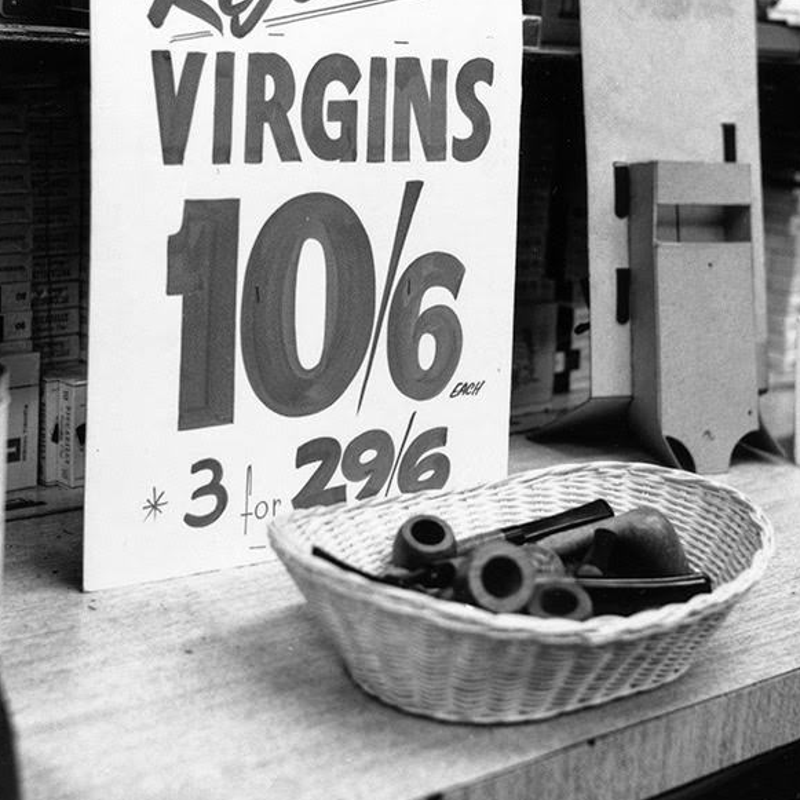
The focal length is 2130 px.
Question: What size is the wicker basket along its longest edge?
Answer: Roughly 0.24 m.

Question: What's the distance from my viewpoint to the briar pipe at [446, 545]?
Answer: Roughly 1.19 m from the viewpoint.

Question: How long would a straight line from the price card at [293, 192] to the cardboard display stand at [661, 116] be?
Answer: ~0.40 m

